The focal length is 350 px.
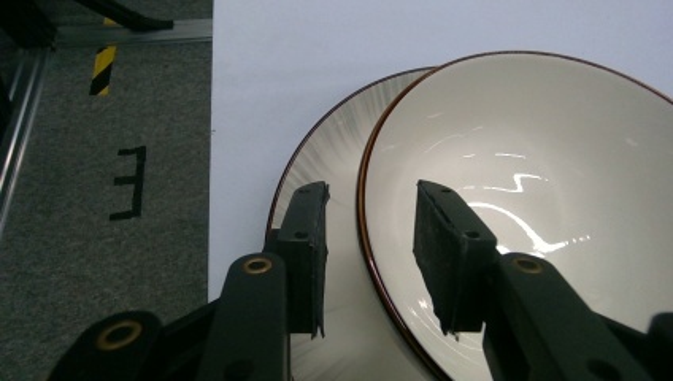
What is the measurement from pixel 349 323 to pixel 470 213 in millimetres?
78

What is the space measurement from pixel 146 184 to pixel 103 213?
11.5 centimetres

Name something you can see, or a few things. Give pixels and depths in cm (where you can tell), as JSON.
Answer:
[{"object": "bowl", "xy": [540, 159]}, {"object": "plate", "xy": [318, 159], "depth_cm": 15.2}]

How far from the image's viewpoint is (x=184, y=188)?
0.855 m

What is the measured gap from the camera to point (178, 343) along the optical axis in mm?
62

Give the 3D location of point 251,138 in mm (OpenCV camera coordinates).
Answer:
(-45, -28, 183)

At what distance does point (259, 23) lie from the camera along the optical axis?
0.713 ft

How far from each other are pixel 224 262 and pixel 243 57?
0.402 feet

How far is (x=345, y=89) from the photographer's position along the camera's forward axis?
198 millimetres

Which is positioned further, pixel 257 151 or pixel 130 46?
pixel 130 46

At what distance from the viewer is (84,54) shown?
101.8cm

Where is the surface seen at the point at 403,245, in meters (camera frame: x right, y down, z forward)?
(0.029, 0.024, 0.150)

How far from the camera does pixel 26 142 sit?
0.890m

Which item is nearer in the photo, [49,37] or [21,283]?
[21,283]

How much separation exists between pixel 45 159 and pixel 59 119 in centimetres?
12.3

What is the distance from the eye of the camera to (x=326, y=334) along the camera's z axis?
0.135 m

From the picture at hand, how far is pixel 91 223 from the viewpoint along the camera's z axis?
0.812 m
